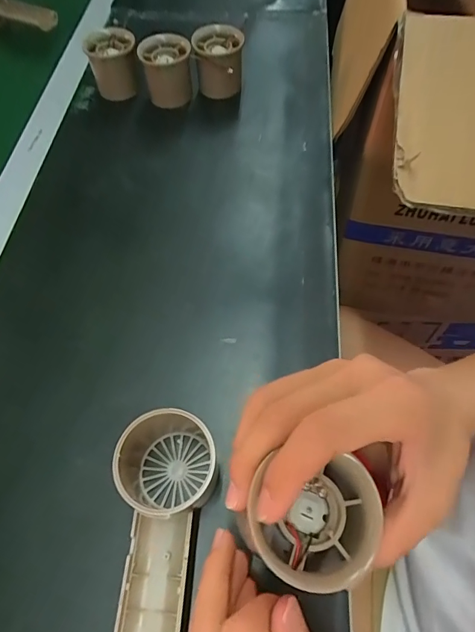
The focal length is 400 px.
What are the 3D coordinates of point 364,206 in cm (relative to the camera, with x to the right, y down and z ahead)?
(15.2, -13.1, 48.2)

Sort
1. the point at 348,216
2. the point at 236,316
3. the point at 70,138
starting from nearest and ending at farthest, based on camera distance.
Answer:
the point at 236,316, the point at 70,138, the point at 348,216

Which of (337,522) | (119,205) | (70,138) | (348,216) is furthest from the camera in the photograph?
(348,216)

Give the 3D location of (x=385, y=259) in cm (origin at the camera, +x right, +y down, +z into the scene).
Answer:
(20.2, -7.8, 55.0)

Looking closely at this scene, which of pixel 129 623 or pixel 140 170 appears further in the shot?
pixel 140 170

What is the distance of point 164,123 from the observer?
44.6 cm

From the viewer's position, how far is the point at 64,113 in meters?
0.463

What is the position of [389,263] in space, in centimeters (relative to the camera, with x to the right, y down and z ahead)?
(21.0, -7.3, 55.7)

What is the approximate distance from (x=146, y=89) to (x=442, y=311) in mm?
533

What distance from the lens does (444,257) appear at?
525mm

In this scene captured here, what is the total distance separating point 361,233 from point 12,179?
408 mm

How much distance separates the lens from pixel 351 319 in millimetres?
542

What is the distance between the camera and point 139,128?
44.8 centimetres

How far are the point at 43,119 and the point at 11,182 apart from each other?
0.336 feet

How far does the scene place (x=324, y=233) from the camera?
364mm

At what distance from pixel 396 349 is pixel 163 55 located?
0.448 m

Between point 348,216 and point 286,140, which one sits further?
point 348,216

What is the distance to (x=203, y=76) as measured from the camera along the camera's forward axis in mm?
455

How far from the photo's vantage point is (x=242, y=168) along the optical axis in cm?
40.4

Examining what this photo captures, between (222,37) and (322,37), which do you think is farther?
(322,37)

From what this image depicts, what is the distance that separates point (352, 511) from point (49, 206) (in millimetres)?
377

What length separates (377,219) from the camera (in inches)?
19.54

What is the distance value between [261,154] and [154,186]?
0.115 meters
